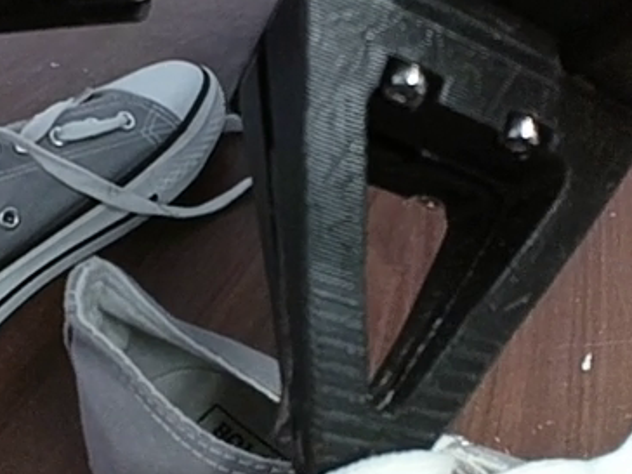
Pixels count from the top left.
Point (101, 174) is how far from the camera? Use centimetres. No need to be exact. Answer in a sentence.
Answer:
It's 23 cm away.
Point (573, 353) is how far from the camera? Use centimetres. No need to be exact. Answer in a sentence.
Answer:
It's 21 cm away.
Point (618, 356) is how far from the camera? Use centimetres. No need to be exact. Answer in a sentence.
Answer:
It's 21 cm away.
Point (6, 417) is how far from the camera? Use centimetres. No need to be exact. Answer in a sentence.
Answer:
It's 18 cm away.
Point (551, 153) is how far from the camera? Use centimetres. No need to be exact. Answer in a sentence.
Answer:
It's 9 cm away.
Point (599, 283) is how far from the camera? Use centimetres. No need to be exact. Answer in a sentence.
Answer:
It's 24 cm away.
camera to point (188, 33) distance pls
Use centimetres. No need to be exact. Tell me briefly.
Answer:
Roughly 45 cm.
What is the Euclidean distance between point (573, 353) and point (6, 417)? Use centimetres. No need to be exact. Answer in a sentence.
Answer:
My estimate is 21 cm.
